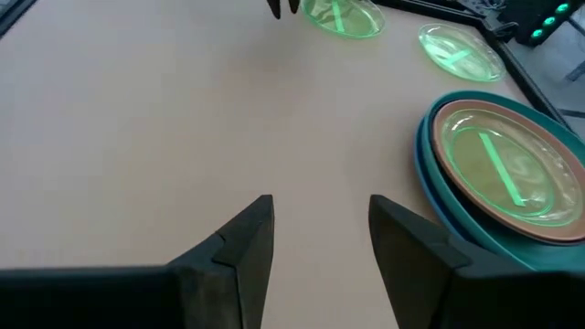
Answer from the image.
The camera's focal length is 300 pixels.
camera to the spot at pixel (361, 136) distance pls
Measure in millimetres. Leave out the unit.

343

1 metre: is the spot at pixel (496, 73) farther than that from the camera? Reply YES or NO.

NO

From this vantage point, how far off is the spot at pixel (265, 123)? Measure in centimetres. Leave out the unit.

32.1

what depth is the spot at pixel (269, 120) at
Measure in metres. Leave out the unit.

0.325

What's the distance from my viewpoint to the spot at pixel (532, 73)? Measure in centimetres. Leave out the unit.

260.7

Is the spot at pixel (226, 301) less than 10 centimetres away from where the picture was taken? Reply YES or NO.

YES

